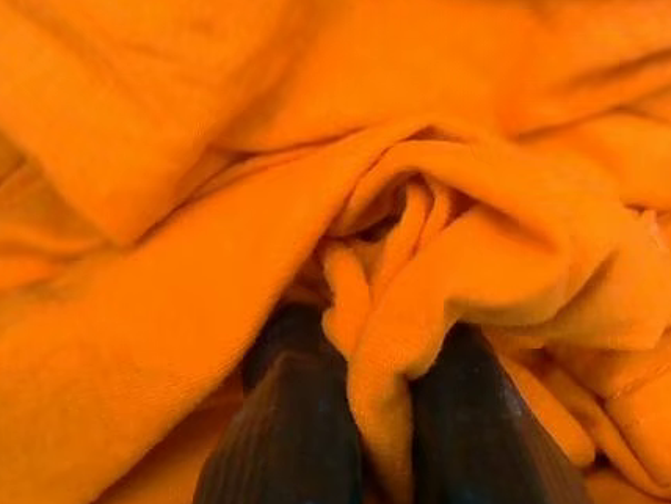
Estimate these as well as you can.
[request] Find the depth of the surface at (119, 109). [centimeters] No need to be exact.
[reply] 8 cm.
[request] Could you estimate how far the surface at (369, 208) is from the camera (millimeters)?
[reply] 82 mm.
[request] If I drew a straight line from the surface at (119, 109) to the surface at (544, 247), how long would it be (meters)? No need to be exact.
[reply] 0.05 m.
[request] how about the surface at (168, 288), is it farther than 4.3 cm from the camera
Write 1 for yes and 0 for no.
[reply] 1
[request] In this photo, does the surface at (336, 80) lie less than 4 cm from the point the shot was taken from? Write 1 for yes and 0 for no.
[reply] 0
